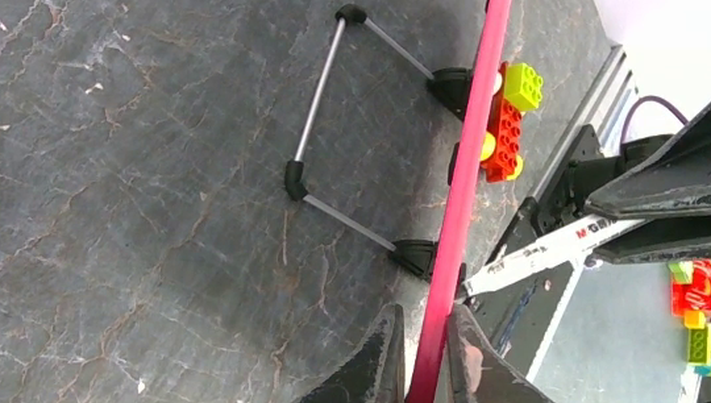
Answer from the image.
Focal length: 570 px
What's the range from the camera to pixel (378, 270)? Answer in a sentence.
The camera sees pixel (378, 270) at a depth of 42.2cm.
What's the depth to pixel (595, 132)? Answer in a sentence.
Measured from the camera, pixel (595, 132) is 71.7cm away.
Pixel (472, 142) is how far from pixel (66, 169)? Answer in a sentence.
Between pixel (66, 169) and pixel (472, 142), the distance is 21.9cm.
